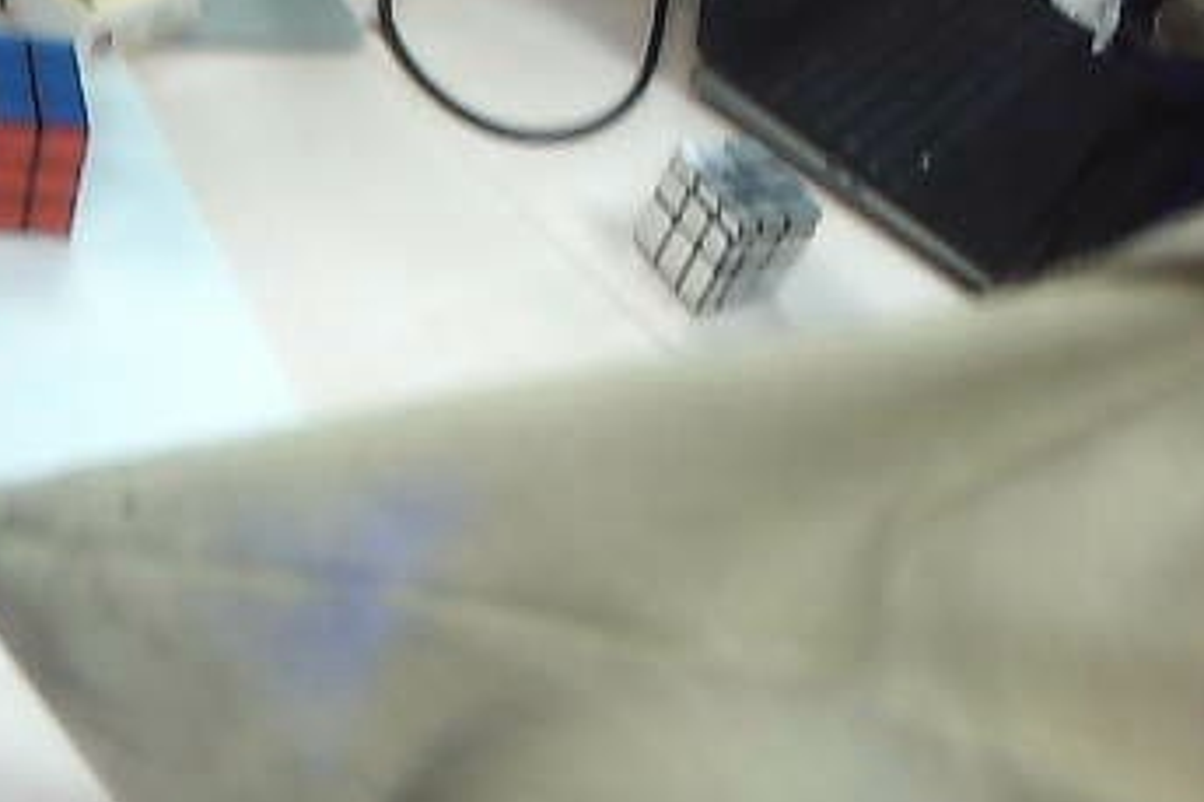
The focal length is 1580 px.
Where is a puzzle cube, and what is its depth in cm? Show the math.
Position in the image: (733, 218)
Opposite edges: (663, 277), (780, 161)
Size in the image = sqrt((780 - 663)^2 + (277 - 161)^2) = 165 px
Physical size ≈ 8.1 cm
Depth = focal length * physical size / size in the image = 1580 * 8.1 / 165 = 77.6 cm
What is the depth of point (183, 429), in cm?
62.1
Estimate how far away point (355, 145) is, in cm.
77.7
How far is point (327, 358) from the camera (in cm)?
67.3
